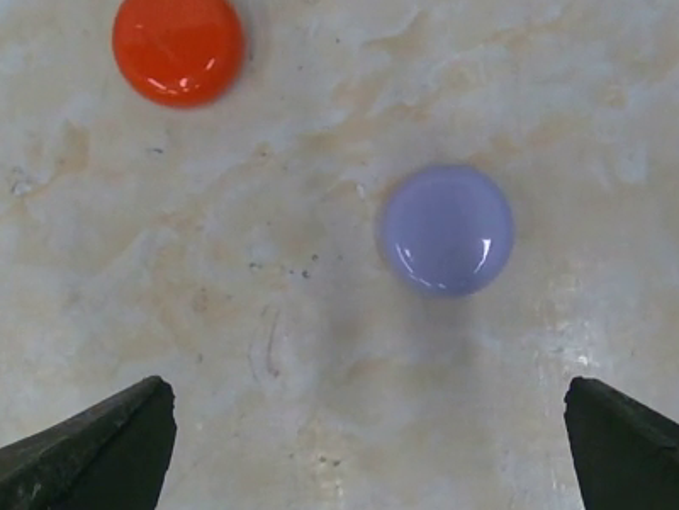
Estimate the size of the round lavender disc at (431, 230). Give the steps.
True span ≈ 4.8 cm
Opposite edges: (381, 230), (513, 230)
Span in the image = 513 − 381 = 132 px
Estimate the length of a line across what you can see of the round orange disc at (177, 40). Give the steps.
True span ≈ 4.8 cm
Opposite edges: (112, 40), (243, 40)
Span in the image = 243 − 112 = 131 px
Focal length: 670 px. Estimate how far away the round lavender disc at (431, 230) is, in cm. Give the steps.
Distance from the camera = focal length × true span / span in the image = 670 × 4.8 / 132 = 24.4 cm
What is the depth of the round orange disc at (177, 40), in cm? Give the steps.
Distance from the camera = focal length × true span / span in the image = 670 × 4.8 / 131 = 24.5 cm
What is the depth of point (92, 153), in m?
0.266
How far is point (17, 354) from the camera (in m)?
0.271
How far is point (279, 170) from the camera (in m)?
0.262
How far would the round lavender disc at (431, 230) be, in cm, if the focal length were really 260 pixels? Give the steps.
Distance from the camera = focal length × true span / span in the image = 260 × 4.8 / 132 = 9.5 cm
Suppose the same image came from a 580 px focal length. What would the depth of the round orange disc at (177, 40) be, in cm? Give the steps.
Distance from the camera = focal length × true span / span in the image = 580 × 4.8 / 131 = 21.3 cm
